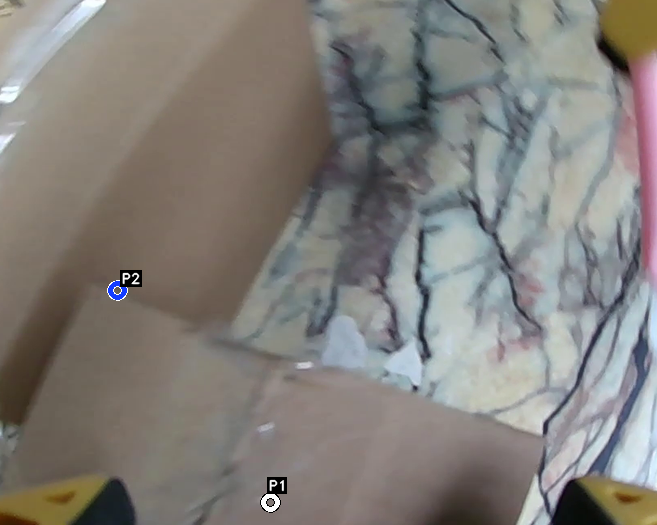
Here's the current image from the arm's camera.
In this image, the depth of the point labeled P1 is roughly 11.5 cm.
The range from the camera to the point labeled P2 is 19.6 cm.
